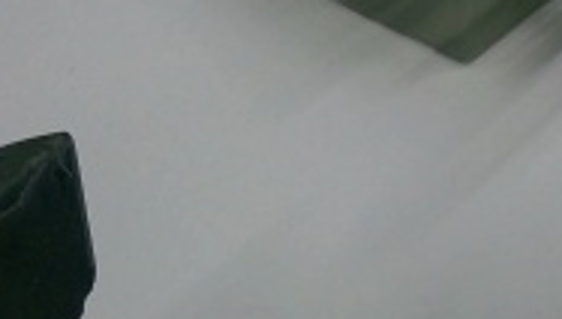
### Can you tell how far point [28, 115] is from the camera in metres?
approximately 0.238 m

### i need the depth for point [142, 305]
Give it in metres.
approximately 0.168 m

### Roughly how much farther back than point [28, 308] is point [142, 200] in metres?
approximately 0.116 m

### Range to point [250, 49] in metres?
approximately 0.236 m

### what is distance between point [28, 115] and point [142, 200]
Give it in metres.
approximately 0.069 m

